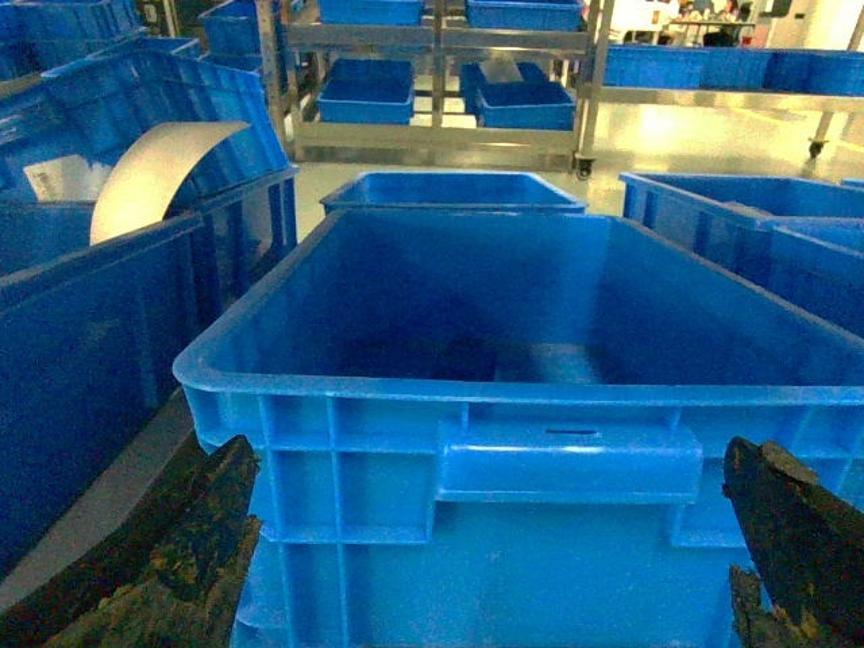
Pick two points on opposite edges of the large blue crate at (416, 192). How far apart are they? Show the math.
Physical size ~ 32.1 cm
Endpoints: (331, 193), (564, 191)
Size in the image = sqrt((564 - 331)**2 + (193 - 191)**2) = 233 px
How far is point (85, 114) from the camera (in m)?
0.578
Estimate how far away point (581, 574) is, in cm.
24.8
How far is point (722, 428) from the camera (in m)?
0.216
